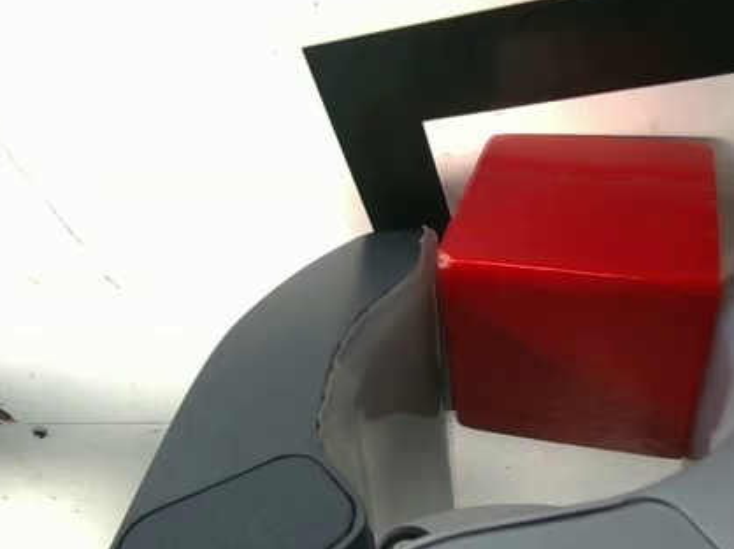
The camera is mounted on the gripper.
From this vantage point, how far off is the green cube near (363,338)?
I don't see the green cube anywhere in the frame.
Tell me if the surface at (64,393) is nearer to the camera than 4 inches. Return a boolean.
false
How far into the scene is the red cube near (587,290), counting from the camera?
About 3.7 inches.
